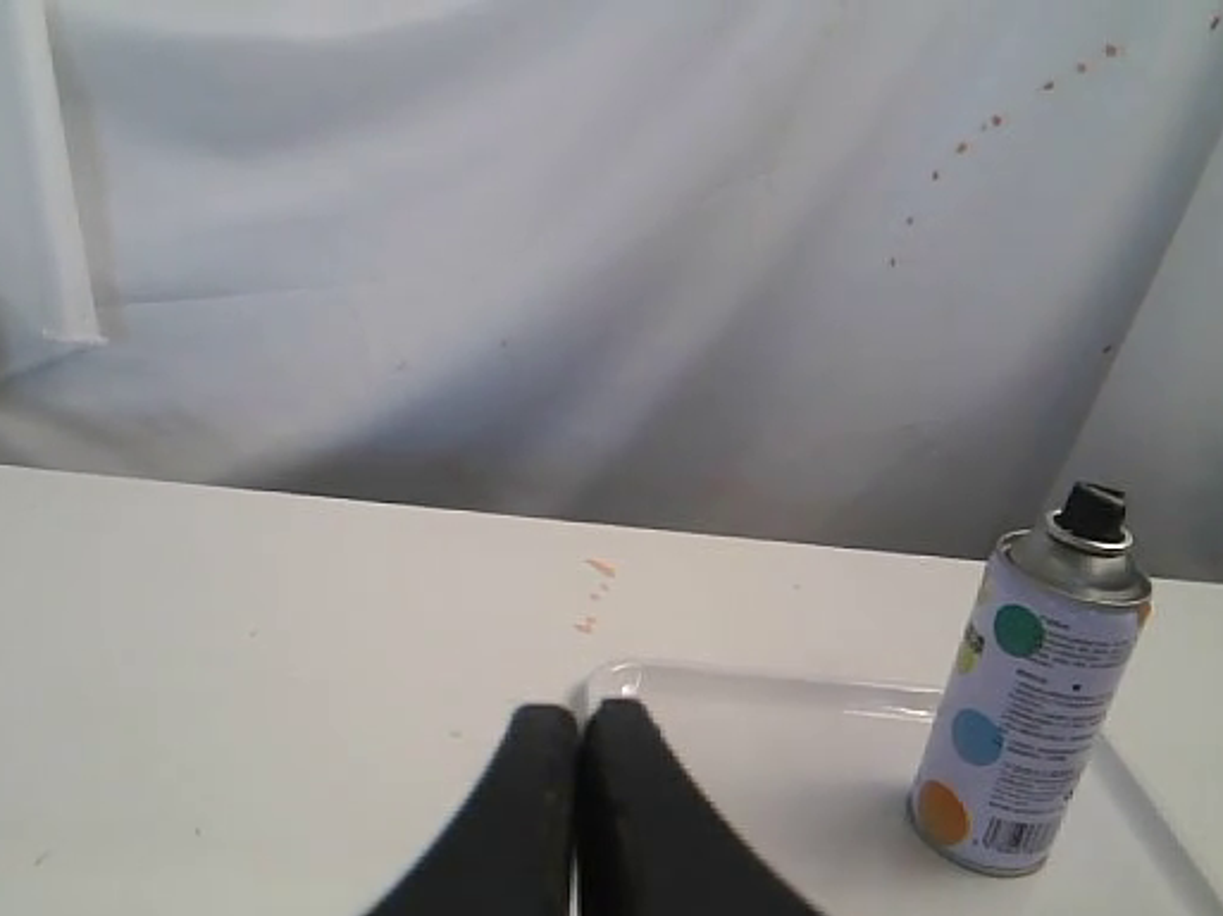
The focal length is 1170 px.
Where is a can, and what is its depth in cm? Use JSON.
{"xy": [1062, 607], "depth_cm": 45.8}
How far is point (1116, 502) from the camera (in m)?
0.467
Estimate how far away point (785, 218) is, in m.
0.866
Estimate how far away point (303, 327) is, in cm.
88.0
